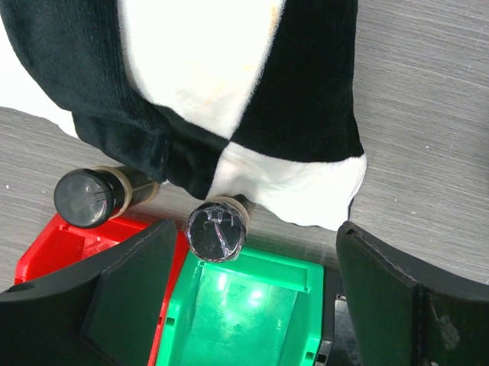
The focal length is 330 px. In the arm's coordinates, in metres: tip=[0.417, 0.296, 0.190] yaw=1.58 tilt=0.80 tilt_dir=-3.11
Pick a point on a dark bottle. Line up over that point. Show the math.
Dark bottle: pixel (92, 195)
Spot straight below the gripper: (259, 198)
Offset right in the image: about -0.108 m
Offset up in the image: about 0.008 m
Image right, in the arm's axes = (cos(yaw), sin(yaw)) = (cos(1.58), sin(1.58)) = (-0.009, 1.000)
Image up, in the arm's axes = (-sin(yaw), cos(yaw)) = (-1.000, -0.009)
Move = offset right * image right + offset up * image up = -0.108 * (-0.009, 1.000) + 0.008 * (-1.000, -0.009) = (-0.007, -0.108) m
New position = tip + move = (0.417, 0.296) + (-0.007, -0.108) = (0.410, 0.188) m
Distance to move = sqrt((-0.007)^2 + (-0.108)^2) = 0.108 m
Lined up to begin with (within 0.02 m)? 0.108 >= 0.02, so no
